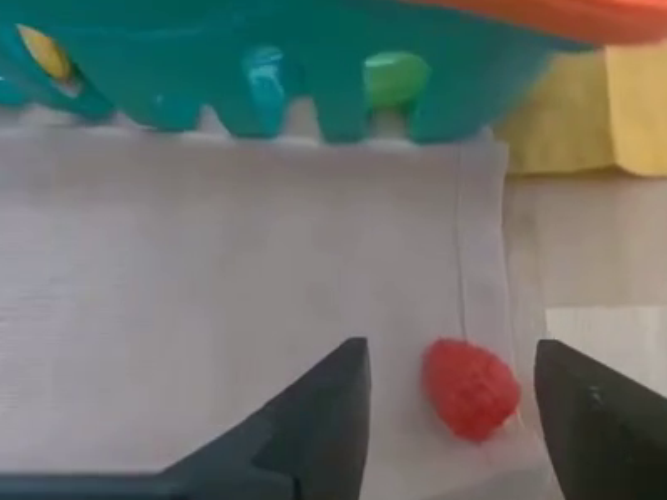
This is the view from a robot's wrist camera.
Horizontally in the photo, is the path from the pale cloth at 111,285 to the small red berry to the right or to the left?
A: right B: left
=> A: right
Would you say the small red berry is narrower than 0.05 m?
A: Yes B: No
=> A: Yes
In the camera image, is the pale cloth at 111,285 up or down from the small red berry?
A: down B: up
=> B: up
